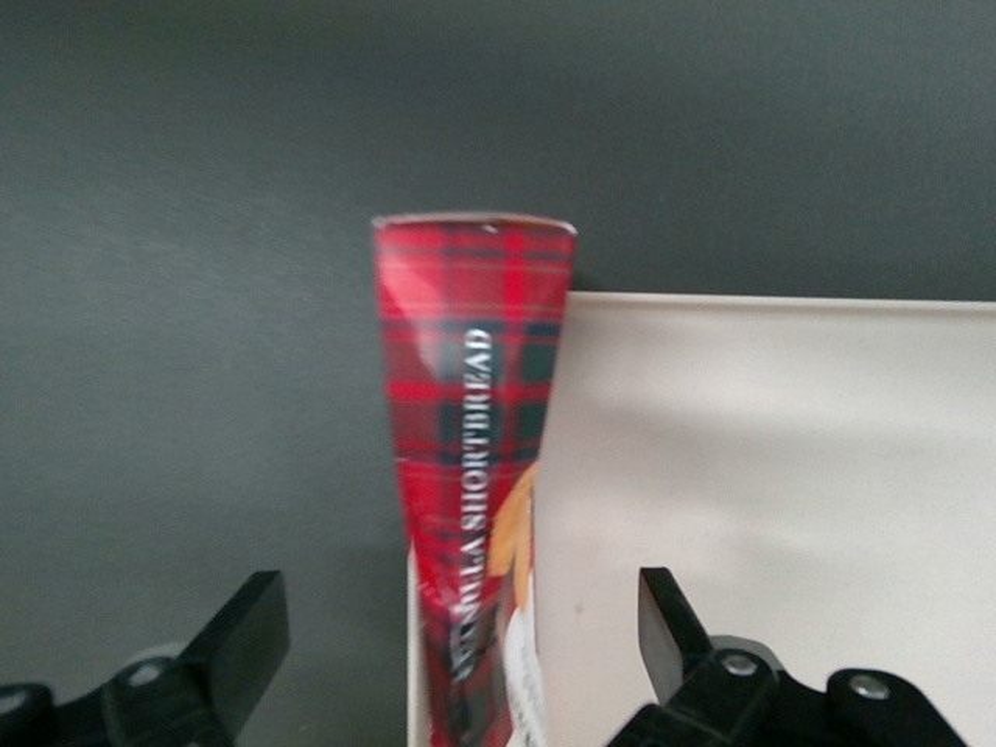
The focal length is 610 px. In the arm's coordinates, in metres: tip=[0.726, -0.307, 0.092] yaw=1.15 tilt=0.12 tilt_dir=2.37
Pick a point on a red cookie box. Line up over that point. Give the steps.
Red cookie box: at (475, 469)
Spot straight below the gripper: (457, 574)
Offset right in the picture: about 0.006 m
Offset up in the picture: about 0.036 m
Picture right, in the arm's axes = (cos(yaw), sin(yaw)) = (cos(1.15), sin(1.15)) = (0.408, 0.913)
Picture up, in the arm's axes = (-sin(yaw), cos(yaw)) = (-0.913, 0.408)
Move = offset right * picture right + offset up * picture up = 0.006 * (0.408, 0.913) + 0.036 * (-0.913, 0.408) = (-0.030, 0.020) m
Goal = tip + move = (0.726, -0.307) + (-0.030, 0.020) = (0.696, -0.287) m
Length of the move = sqrt((-0.030)^2 + 0.020^2) = 0.036 m
Lined up before moving (within 0.02 m)? 0.036 >= 0.02, so no
